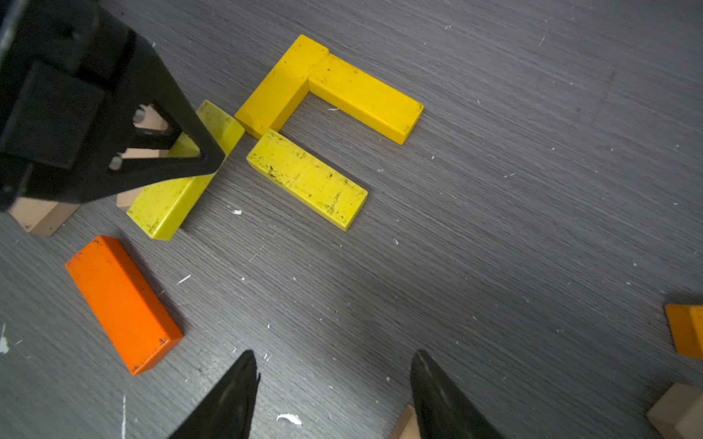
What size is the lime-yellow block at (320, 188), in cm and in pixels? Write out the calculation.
Physical size ≈ 9.0 cm
Edge pixels: (255, 145), (357, 212)
Size in pixels = √((357 − 255)² + (212 − 145)²) = 122 px
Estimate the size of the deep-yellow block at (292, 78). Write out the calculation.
Physical size ≈ 9.3 cm
Edge pixels: (248, 132), (320, 44)
Size in pixels = √((320 − 248)² + (132 − 44)²) = 114 px
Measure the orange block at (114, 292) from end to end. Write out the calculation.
Physical size ≈ 9.0 cm
Edge pixels: (84, 248), (160, 359)
Size in pixels = √((160 − 84)² + (359 − 248)²) = 135 px
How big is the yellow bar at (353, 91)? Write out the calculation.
Physical size ≈ 9.2 cm
Edge pixels: (314, 69), (414, 126)
Size in pixels = √((414 − 314)² + (126 − 69)²) = 115 px
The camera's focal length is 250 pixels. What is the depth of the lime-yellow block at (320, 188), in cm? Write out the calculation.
Distance = focal length × physical size ÷ size in pixels = 250 × 9.0 ÷ 122 = 18.4 cm
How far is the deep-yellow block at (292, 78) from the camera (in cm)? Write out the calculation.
Distance = focal length × physical size ÷ size in pixels = 250 × 9.3 ÷ 114 = 20.4 cm
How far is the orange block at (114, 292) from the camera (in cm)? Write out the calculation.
Distance = focal length × physical size ÷ size in pixels = 250 × 9.0 ÷ 135 = 16.7 cm
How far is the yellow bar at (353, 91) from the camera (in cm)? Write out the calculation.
Distance = focal length × physical size ÷ size in pixels = 250 × 9.2 ÷ 115 = 20.0 cm
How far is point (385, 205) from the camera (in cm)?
18.4
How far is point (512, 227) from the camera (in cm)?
17.6
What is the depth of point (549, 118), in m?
0.198
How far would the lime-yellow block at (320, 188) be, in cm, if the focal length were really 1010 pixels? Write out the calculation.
Distance = focal length × physical size ÷ size in pixels = 1010 × 9.0 ÷ 122 = 74.5 cm
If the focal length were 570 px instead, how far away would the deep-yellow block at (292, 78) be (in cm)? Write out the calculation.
Distance = focal length × physical size ÷ size in pixels = 570 × 9.3 ÷ 114 = 46.5 cm
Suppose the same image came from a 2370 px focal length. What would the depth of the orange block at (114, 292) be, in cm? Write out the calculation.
Distance = focal length × physical size ÷ size in pixels = 2370 × 9.0 ÷ 135 = 158.0 cm
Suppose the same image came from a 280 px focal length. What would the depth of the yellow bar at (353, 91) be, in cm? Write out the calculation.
Distance = focal length × physical size ÷ size in pixels = 280 × 9.2 ÷ 115 = 22.4 cm
